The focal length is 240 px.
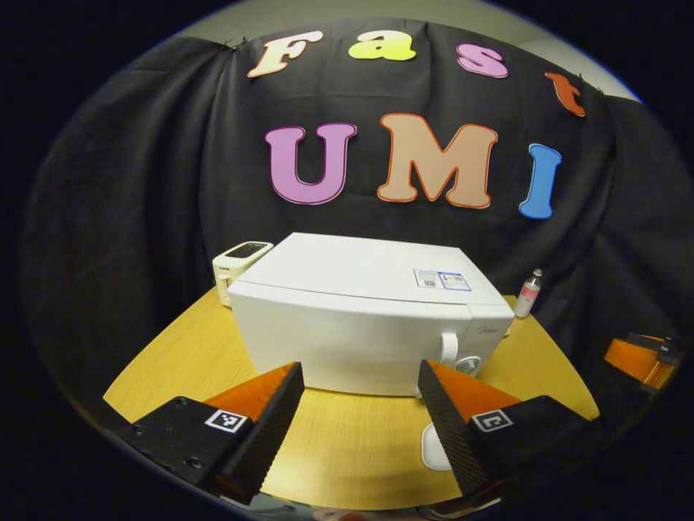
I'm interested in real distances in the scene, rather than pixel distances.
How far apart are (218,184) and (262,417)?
89.6 cm

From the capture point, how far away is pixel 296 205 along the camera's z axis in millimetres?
721

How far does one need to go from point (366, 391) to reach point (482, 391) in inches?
12.64

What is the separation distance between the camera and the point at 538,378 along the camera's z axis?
32.5cm

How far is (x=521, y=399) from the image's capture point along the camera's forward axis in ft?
0.955

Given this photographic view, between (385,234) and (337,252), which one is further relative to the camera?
(385,234)

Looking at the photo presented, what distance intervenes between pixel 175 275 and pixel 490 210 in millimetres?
1130

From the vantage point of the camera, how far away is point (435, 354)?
0.278 metres

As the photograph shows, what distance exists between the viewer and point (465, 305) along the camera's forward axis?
265 millimetres

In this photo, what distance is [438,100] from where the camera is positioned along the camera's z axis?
497mm

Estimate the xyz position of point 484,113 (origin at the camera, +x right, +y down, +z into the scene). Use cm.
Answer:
(41.4, -52.4, 47.7)

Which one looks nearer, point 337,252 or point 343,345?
point 343,345

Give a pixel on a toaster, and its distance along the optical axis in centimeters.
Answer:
(238, 262), 58.9 centimeters

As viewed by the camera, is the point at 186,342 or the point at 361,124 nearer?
the point at 186,342

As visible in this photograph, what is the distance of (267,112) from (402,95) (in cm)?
45.0

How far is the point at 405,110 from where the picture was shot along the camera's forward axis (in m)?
0.535

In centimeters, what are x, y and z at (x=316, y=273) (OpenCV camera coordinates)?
(-4.5, 2.1, 34.0)

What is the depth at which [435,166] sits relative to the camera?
22.83 inches
